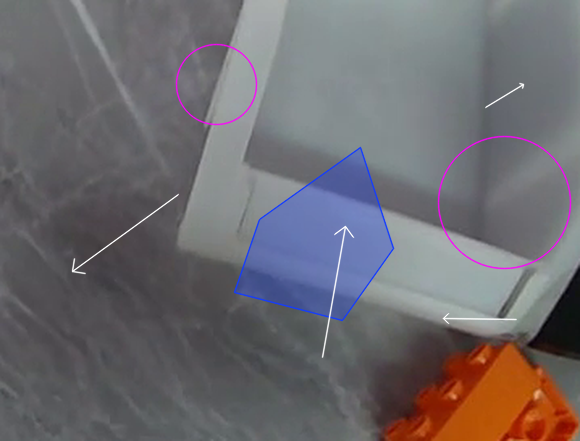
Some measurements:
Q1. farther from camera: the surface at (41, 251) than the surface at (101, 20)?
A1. No.

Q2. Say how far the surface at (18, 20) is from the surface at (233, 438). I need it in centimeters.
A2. Roughly 16.6 cm.

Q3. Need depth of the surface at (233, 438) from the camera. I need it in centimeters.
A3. Roughly 20.6 cm.

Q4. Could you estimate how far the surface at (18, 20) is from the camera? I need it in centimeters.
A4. Roughly 22.7 cm.

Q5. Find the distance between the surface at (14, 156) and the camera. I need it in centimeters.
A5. Roughly 21.2 cm.

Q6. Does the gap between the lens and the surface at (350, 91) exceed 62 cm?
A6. No.

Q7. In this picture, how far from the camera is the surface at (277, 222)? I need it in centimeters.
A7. Roughly 18.9 cm.

